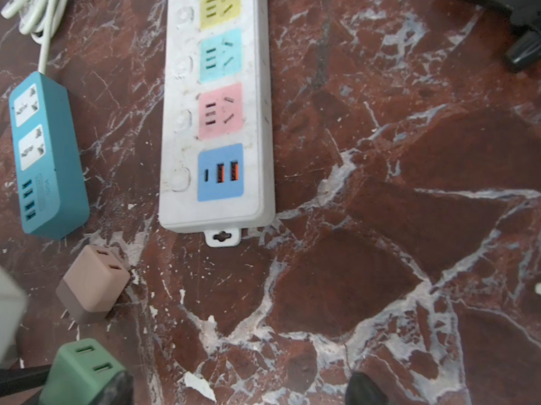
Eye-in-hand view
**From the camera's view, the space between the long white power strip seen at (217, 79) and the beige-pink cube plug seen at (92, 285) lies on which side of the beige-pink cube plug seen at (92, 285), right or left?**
right

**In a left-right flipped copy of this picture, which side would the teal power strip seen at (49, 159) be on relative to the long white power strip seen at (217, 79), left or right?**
right

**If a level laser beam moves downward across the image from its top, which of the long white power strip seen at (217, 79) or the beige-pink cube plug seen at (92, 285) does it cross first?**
the long white power strip

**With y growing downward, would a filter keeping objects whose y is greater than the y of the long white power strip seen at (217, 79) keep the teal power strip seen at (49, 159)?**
yes

